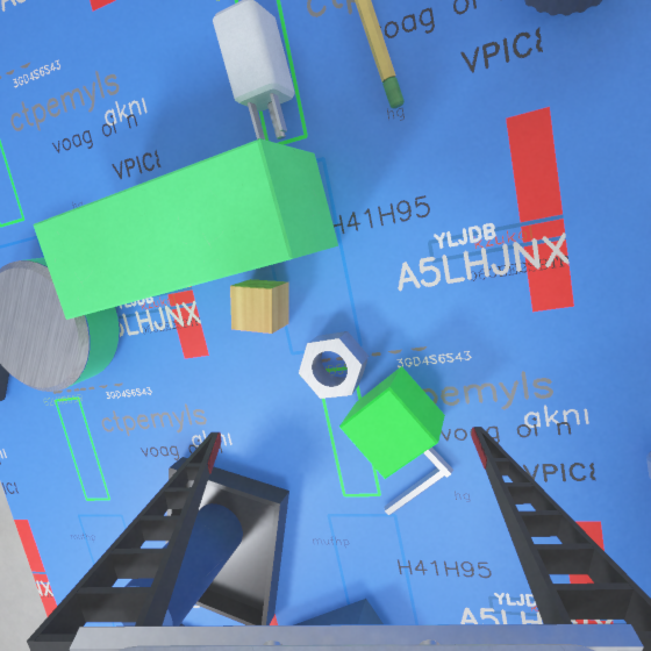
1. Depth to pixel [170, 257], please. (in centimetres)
Around 22.7 centimetres.
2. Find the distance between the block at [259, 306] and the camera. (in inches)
Around 10.5 inches.
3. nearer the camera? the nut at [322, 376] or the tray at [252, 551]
The nut.
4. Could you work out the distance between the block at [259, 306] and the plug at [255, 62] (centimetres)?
Around 11.8 centimetres.
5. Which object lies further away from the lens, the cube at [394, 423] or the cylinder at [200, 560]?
The cylinder.
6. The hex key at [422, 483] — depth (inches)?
Around 11.1 inches.
